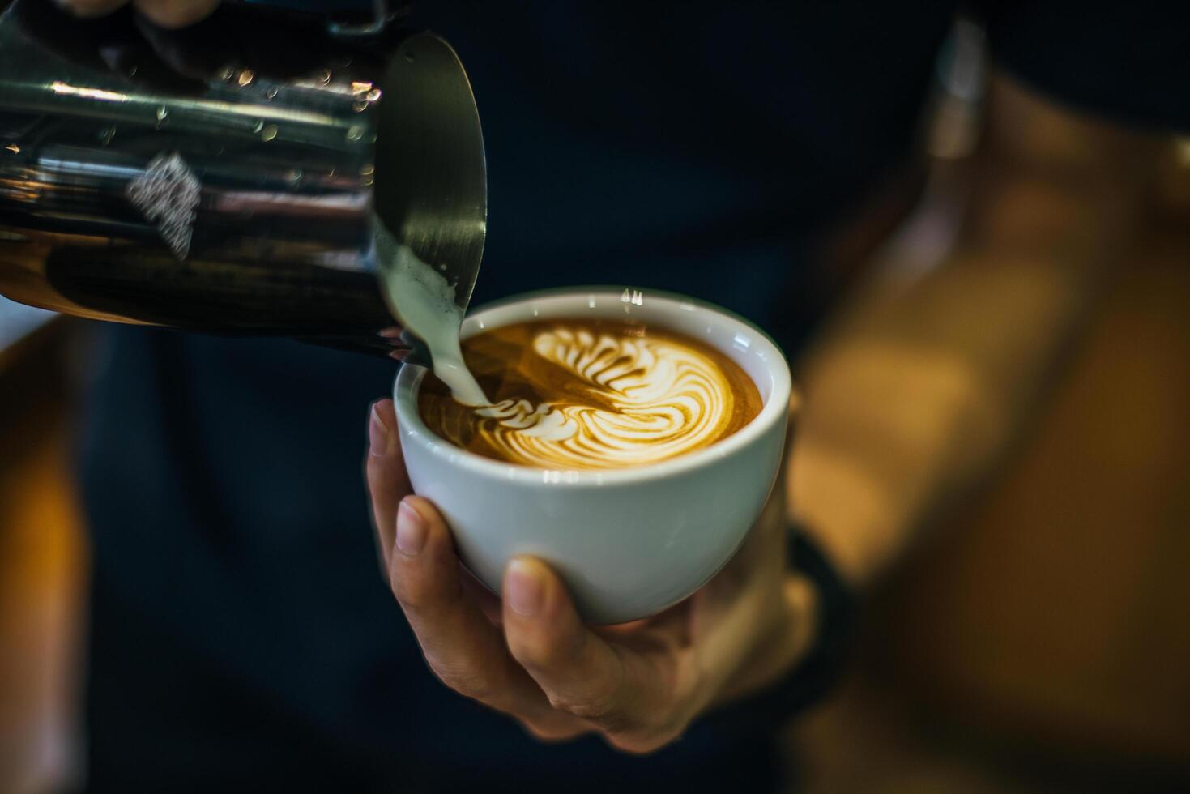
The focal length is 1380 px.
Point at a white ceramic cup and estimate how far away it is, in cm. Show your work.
Location: (609, 509)
Edge pixels: (438, 509), (784, 437)
Apparent size = √((784 − 438)² + (509 − 437)²) = 353 px
Real size ≈ 9.1 cm
Depth = focal length × real size ÷ apparent size = 1380 × 9.1 ÷ 353 = 35.6 cm
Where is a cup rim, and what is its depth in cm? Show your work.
Location: (596, 475)
Edge pixels: (400, 418), (789, 393)
Apparent size = √((789 − 400)² + (418 − 393)²) = 390 px
Real size ≈ 10.0 cm
Depth = focal length × real size ÷ apparent size = 1380 × 10.0 ÷ 390 = 35.4 cm
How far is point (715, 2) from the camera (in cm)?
48.7
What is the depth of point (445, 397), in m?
0.396
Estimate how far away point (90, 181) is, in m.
0.339
